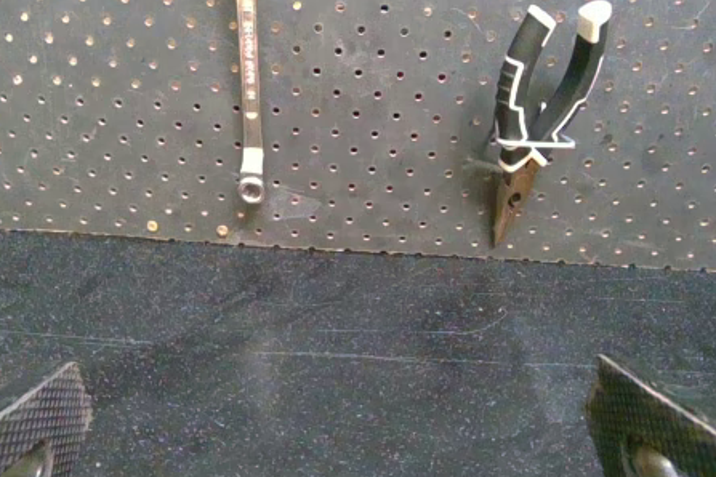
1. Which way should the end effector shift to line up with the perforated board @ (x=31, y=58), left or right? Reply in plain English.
The lateral correction needed for the perforated board is to the left.
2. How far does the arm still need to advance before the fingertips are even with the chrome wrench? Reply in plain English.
The approach-axis offset between the TCP and the chrome wrench is 251 mm.
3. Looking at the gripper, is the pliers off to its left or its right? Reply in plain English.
For alignment with the pliers, the direction of travel is right.
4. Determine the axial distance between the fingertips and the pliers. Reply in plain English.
Projected onto the approach axis, the distance from the fingertips to the pliers comes to 247 mm.
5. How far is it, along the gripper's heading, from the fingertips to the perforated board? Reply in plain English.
Only counting the approach direction, the perforated board is forward of the fingertip plane by 251 mm.
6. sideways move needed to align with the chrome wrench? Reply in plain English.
To be in line with the chrome wrench, the fingertips should slide 67 mm left.
